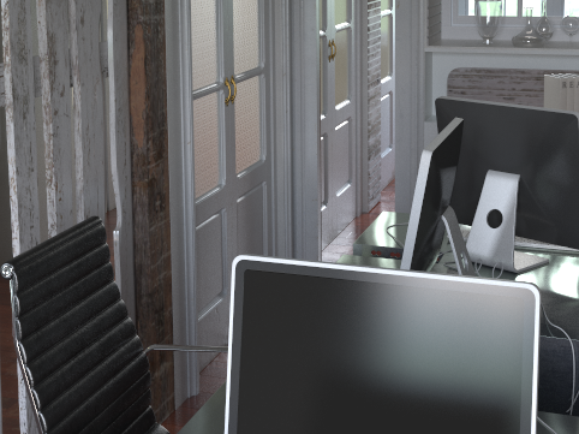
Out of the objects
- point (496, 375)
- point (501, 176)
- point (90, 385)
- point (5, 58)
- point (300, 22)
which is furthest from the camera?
point (300, 22)

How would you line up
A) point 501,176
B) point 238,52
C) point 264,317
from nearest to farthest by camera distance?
point 264,317 → point 501,176 → point 238,52

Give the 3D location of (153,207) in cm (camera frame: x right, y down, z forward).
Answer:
(-47, -3, 369)

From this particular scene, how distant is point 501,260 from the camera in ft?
10.5

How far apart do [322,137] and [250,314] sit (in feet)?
13.5

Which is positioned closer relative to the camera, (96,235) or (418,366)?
(418,366)

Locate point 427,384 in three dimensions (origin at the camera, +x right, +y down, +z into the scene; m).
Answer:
(0.21, 0.25, 1.68)

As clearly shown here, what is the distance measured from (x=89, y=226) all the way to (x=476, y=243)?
3.98 ft

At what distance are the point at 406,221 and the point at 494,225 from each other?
448 millimetres

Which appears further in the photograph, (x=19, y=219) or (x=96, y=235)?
(x=19, y=219)

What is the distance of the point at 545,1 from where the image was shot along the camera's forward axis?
482 cm

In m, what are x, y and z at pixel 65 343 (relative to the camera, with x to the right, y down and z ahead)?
(-0.52, 0.29, 2.52)

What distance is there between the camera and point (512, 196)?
3199 mm

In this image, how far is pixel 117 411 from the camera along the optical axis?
2676 millimetres

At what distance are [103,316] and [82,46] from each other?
0.94 m

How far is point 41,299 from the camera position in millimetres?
2449

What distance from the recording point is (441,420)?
168 cm

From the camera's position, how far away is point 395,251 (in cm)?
346

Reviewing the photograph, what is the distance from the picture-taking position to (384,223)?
374cm

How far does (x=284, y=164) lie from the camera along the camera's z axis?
504 centimetres

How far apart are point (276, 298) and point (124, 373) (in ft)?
3.56

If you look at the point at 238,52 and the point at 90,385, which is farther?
the point at 238,52

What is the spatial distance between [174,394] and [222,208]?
83cm
